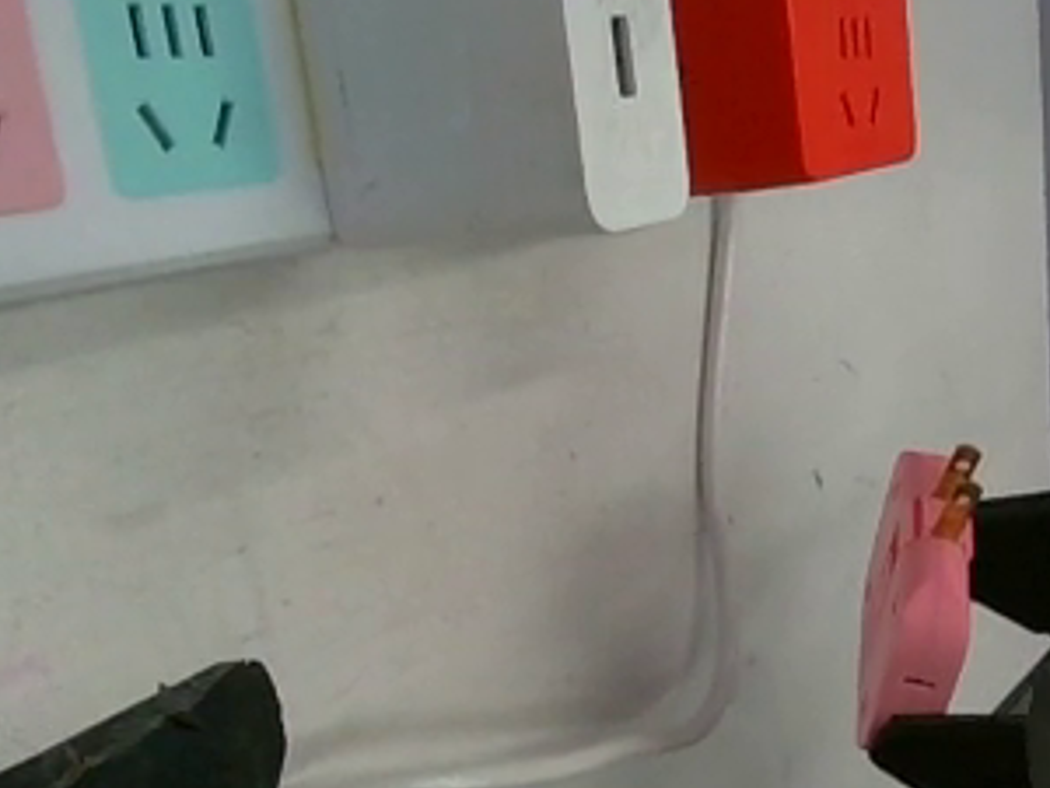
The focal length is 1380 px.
One statement says the pink plug is right of the image centre; another says it is left. Which should be rejected, the second or the first?
A: the first B: the second
B: the second
To stop the charger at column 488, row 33 from being pushed sideways into the pink plug, which side of the charger should a stopper go on, right or left, as the camera sees it?
A: left B: right
B: right
Starting your eye at the charger in the image and moving it to the red adapter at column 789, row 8, does your gaze move right or left?
A: right B: left
A: right
If a radar at the camera scanned the scene, which of the pink plug or the charger would give the longer echo delay?
A: the pink plug B: the charger
A: the pink plug
From the camera's own point of view, is the red adapter toward its right or left?
A: right B: left
A: right
